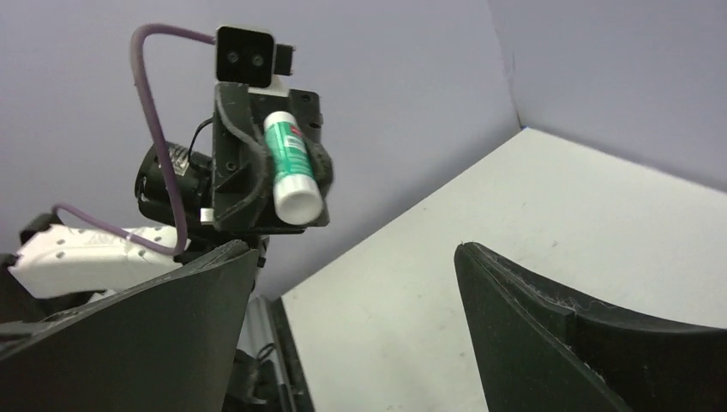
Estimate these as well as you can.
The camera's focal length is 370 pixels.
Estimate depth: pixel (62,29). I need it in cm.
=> The camera is 53.8 centimeters from pixel (62,29).
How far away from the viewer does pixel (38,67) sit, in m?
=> 0.546 meters.
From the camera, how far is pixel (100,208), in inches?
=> The camera is 25.8 inches from pixel (100,208).
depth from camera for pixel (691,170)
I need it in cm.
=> Depth: 58.3 centimeters.
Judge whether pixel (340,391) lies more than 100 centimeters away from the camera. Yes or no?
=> No
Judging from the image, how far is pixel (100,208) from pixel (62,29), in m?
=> That's roughly 0.289 meters.
